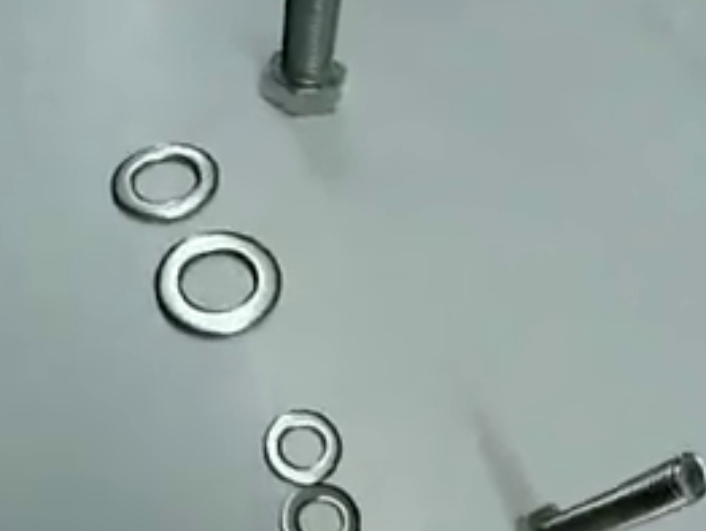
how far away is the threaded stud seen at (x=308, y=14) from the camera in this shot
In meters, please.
0.185
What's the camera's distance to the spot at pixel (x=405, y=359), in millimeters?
156
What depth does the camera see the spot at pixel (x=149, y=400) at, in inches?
5.4
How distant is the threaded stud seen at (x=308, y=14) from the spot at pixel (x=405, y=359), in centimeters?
12.0
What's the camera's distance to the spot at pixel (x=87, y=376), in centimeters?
13.8
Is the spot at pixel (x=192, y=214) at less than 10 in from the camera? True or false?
true
